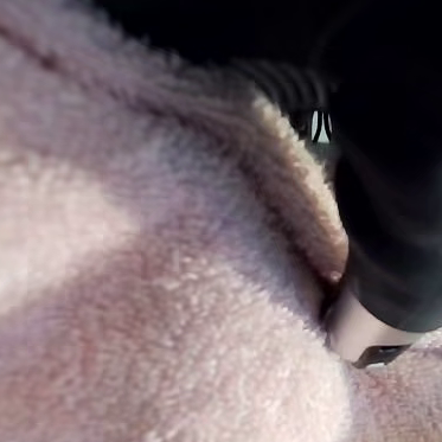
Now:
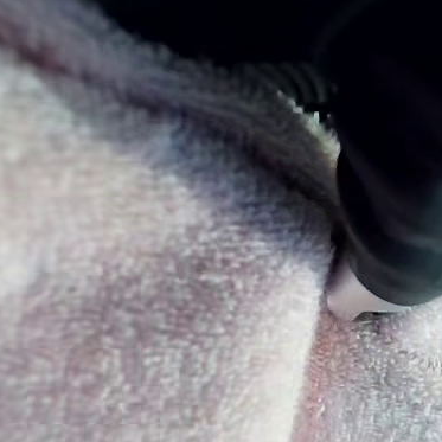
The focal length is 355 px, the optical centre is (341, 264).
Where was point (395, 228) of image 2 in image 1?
on the gripper
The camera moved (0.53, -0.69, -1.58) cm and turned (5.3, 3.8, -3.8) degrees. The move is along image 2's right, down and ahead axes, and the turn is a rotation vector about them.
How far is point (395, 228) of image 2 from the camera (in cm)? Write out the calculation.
Same point in image 1: it moves with the camera, so can't triangulate
Depth ~ 7.0 cm
